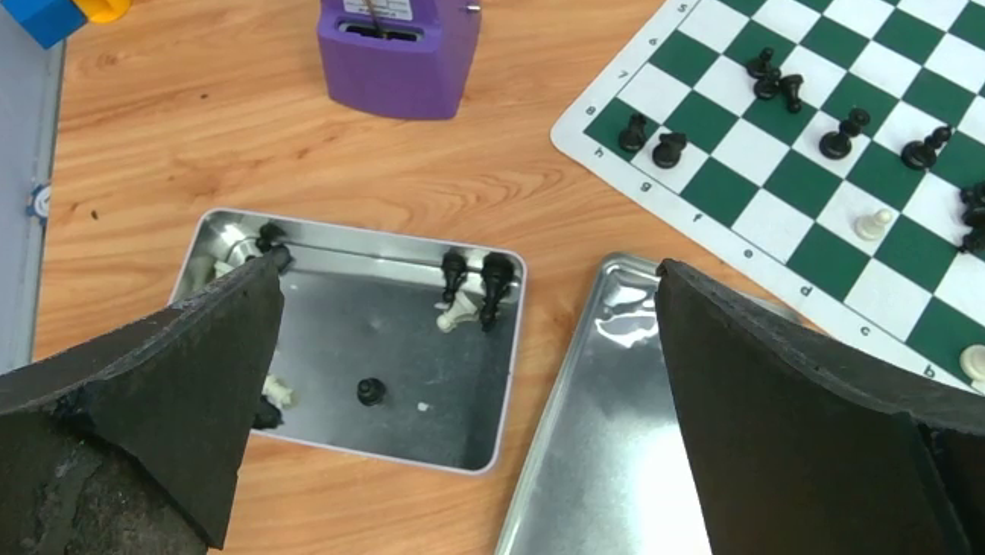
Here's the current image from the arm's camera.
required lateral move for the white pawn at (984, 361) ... right
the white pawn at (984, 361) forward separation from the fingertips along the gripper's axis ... 7 centimetres
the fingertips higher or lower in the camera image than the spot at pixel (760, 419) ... higher
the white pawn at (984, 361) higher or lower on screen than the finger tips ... lower
